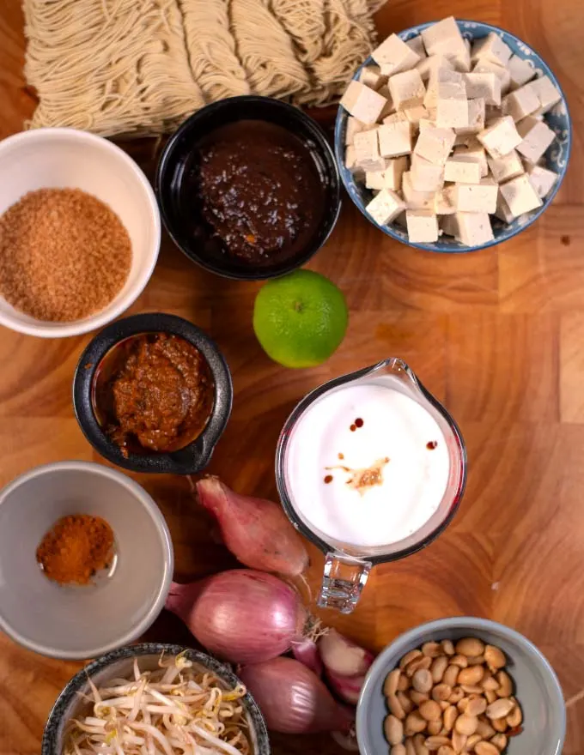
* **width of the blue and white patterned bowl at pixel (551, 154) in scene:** 12 cm
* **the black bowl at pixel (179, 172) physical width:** 10 cm
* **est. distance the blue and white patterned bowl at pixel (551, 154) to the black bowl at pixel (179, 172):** 20 cm
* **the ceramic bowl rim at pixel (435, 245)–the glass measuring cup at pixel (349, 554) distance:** 16 cm
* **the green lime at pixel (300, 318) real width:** 5 cm
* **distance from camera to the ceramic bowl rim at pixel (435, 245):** 62 cm
